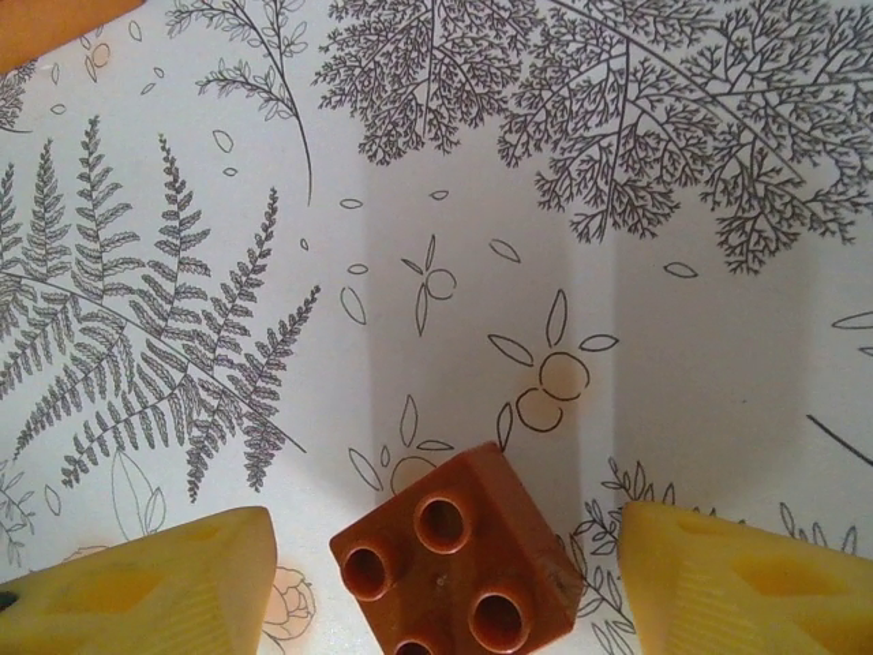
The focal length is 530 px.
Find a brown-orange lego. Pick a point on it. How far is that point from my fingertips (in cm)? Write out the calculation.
Where the fingertips would meet: pixel (447, 530), depth: about 9.3 cm
Brown-orange lego: pixel (456, 566), depth: about 8.5 cm
Forward = object depth - fingertip depth = 8.5 - 9.3 = -0.8 cm
Right of the fingertips: about 0.1 cm
Down from the fingertips: about 0.3 cm
Total distance = sqrt(forward^2 + right^2 + down^2) = sqrt((-0.8)^2 + 0.1^2 + 0.3^2) = 0.9 cm
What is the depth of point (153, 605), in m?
0.060
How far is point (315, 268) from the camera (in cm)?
12.4
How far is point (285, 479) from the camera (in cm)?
12.1
